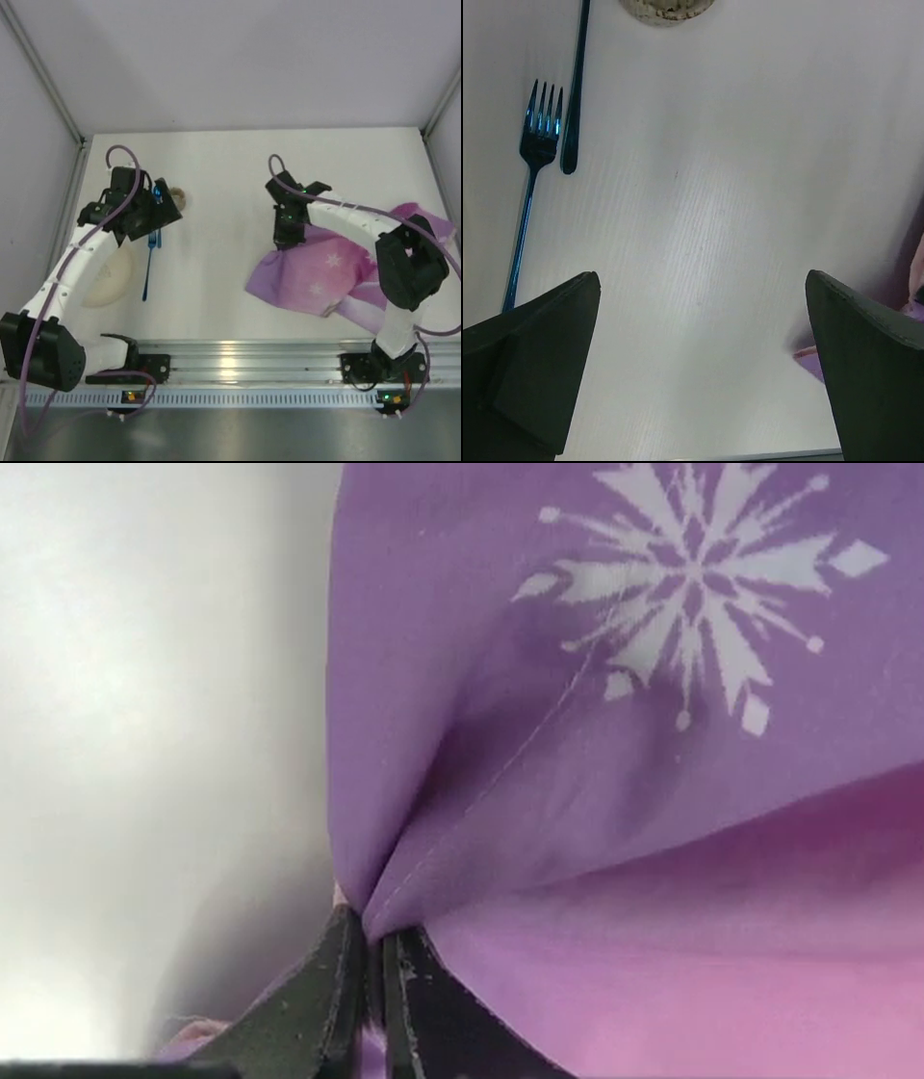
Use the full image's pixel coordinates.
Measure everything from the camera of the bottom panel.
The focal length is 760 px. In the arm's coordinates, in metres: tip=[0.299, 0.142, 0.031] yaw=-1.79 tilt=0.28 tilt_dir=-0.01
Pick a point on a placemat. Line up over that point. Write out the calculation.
Placemat: at (647, 628)
Spot straight below the gripper: (380, 866)
Offset right in the picture ≈ 0.044 m
Offset up in the picture ≈ 0.054 m
Picture right, in the arm's axes = (cos(yaw), sin(yaw)) = (cos(-1.79), sin(-1.79)) = (-0.217, -0.976)
Picture up, in the arm's axes = (-sin(yaw), cos(yaw)) = (0.976, -0.217)
Move = offset right * picture right + offset up * picture up = 0.044 * (-0.217, -0.976) + 0.054 * (0.976, -0.217) = (0.043, -0.055) m
Target = tip + move = (0.299, 0.142) + (0.043, -0.055) = (0.342, 0.087) m
Distance to move = sqrt(0.043^2 + (-0.055)^2) = 0.070 m
Lined up to begin with (within 0.02 m)? 0.070 >= 0.02, so no
